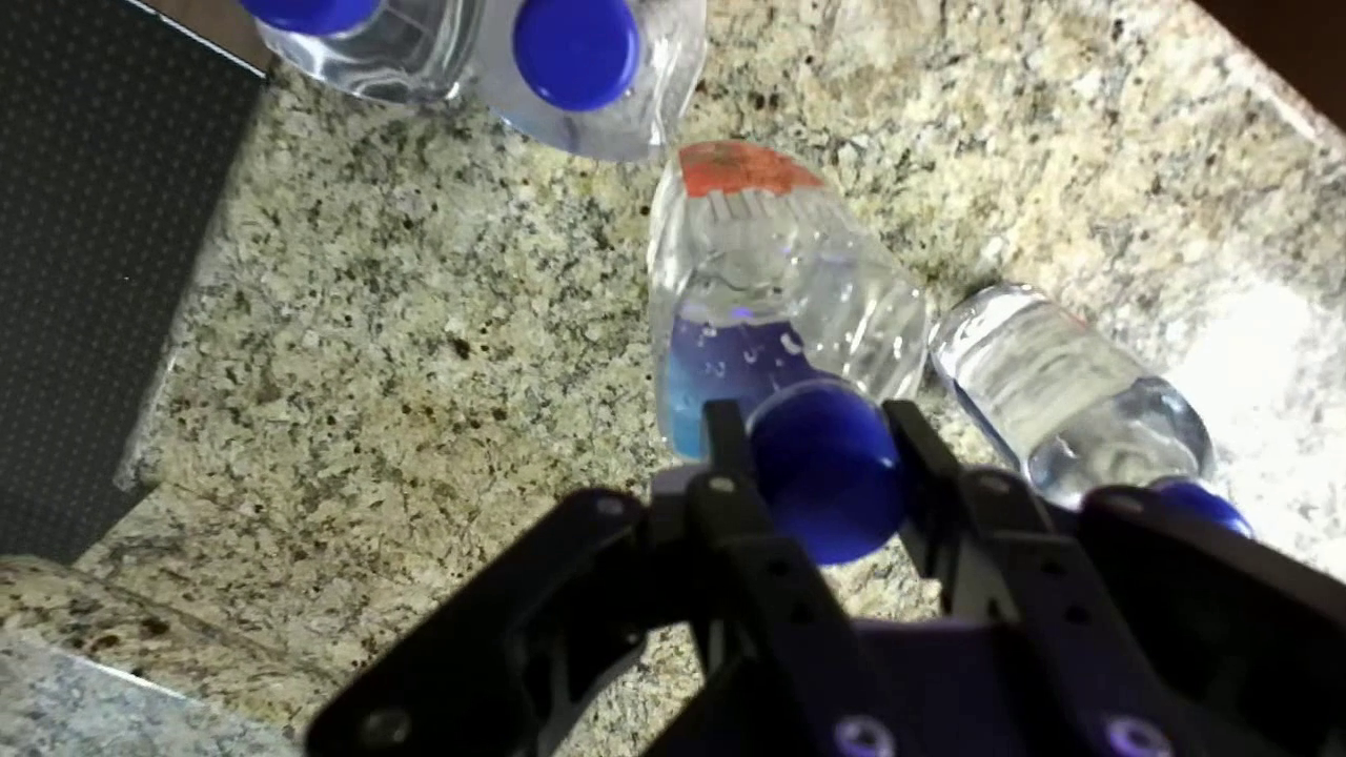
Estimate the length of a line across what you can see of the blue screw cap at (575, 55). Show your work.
Real size ≈ 2.9 cm
Edge pixels: (514, 55), (638, 55)
Size in pixels = 638 - 514 = 124 px
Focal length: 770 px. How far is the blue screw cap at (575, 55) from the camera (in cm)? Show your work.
Distance from the camera = focal length * real size / size in pixels = 770 * 2.9 / 124 = 18.0 cm
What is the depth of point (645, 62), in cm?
21.2
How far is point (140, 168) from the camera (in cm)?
119.7
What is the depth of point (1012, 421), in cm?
30.6
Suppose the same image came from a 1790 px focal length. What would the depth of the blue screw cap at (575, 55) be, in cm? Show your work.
Distance from the camera = focal length * real size / size in pixels = 1790 * 2.9 / 124 = 41.9 cm
